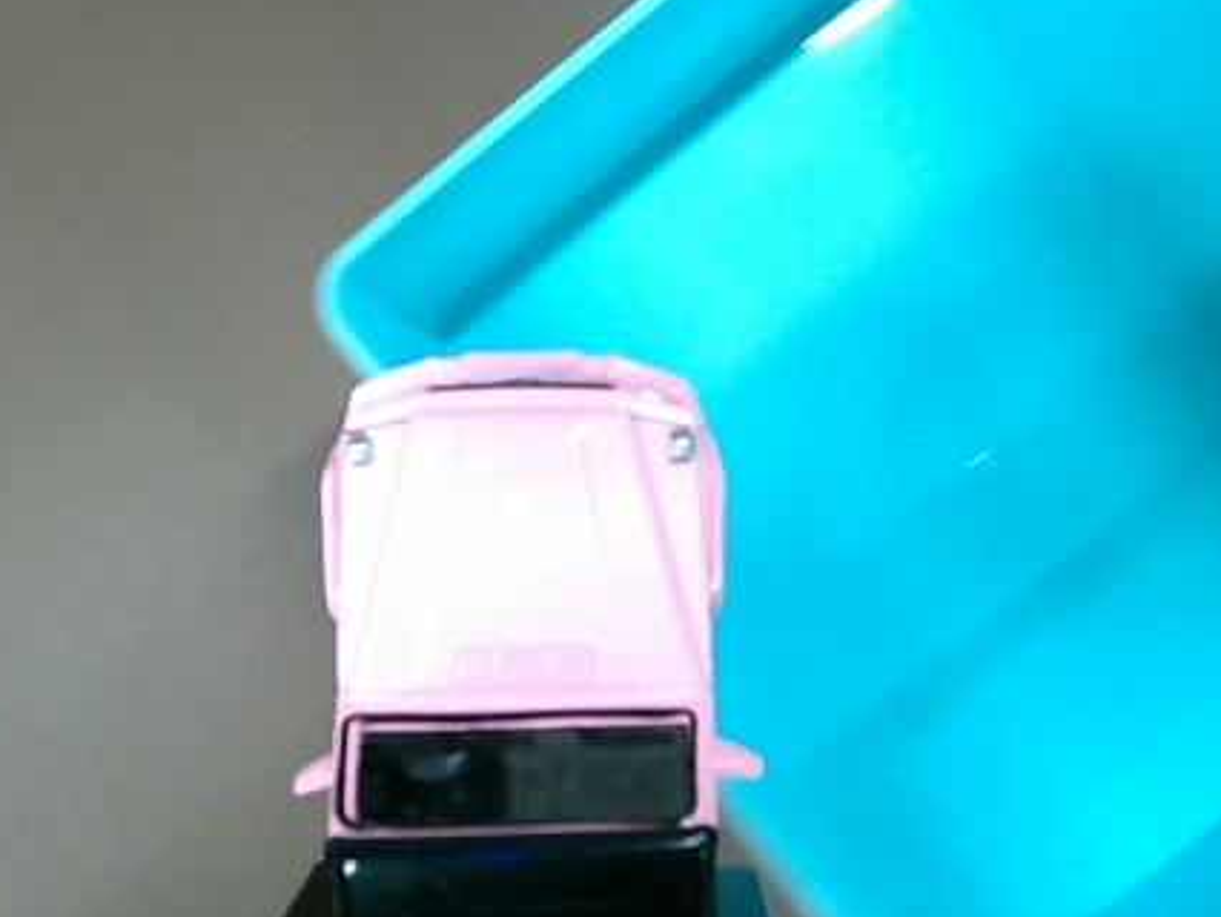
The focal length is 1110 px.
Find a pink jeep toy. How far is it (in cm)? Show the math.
Location: (523, 502)
Edge pixels: (512, 353), (529, 825)
Apparent span = √((529 − 512)² + (825 − 353)²) = 472 px
Physical span ≈ 6.7 cm
Distance = focal length × physical span ÷ apparent span = 1110 × 6.7 ÷ 472 = 15.8 cm
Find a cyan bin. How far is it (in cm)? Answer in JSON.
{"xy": [1056, 199], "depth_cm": 33.7}
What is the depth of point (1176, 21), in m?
0.292
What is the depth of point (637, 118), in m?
0.309
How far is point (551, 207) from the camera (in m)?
0.322
